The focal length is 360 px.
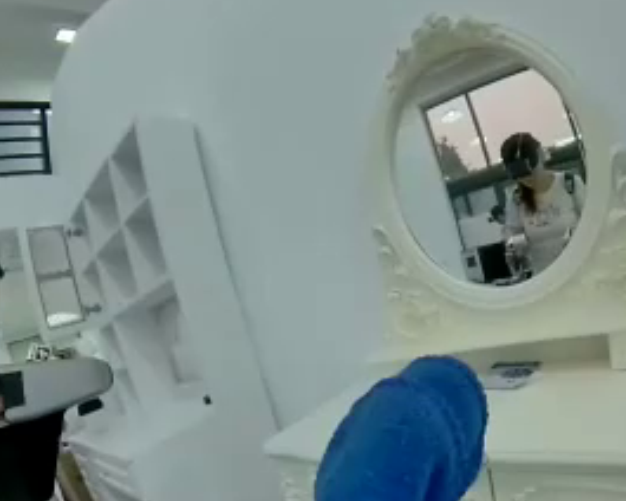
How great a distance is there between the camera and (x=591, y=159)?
2.032 ft

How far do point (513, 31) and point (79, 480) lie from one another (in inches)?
99.95

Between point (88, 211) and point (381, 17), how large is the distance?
62.48 inches

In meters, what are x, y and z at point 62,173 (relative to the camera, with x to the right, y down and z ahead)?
(-2.147, -0.751, 2.904)

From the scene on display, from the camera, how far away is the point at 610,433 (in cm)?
32.6

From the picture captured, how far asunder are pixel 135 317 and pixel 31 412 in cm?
174.2

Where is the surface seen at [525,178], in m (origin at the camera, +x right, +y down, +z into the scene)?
(0.473, -0.185, 0.743)

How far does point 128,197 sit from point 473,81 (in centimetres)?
133.7

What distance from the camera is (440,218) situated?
87.1cm

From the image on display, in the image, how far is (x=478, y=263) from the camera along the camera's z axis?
0.809 m

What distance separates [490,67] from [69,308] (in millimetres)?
2099

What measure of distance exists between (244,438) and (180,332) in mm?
686

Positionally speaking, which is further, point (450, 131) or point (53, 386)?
point (450, 131)

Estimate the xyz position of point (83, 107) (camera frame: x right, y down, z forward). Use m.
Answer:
(-1.646, -1.095, 2.452)

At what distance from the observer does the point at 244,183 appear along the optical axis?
1330 millimetres

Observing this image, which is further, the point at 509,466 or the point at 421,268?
the point at 421,268

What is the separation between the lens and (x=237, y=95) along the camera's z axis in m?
1.332

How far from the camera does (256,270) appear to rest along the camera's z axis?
1.323 meters

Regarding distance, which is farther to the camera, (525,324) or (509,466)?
(525,324)

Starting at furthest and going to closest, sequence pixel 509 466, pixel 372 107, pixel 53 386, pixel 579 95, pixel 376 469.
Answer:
pixel 372 107, pixel 579 95, pixel 509 466, pixel 53 386, pixel 376 469

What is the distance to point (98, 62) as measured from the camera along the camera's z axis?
2.268 meters

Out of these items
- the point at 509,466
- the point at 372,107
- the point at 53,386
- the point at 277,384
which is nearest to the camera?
the point at 53,386

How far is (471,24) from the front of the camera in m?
0.750
